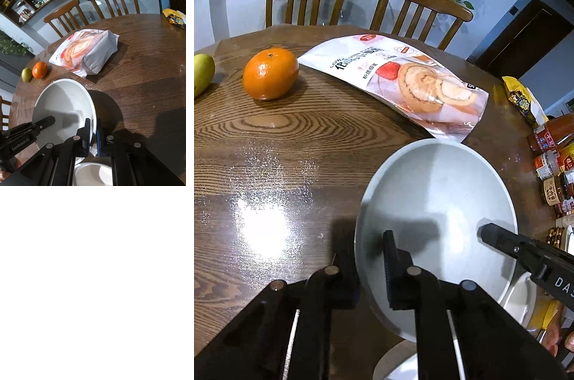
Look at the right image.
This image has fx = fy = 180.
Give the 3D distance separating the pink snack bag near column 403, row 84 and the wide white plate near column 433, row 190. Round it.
roughly 10 centimetres
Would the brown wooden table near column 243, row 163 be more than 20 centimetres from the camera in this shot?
no
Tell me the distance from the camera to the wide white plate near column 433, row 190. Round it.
roughly 15 centimetres
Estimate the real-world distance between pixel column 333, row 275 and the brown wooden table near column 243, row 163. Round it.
roughly 13 centimetres
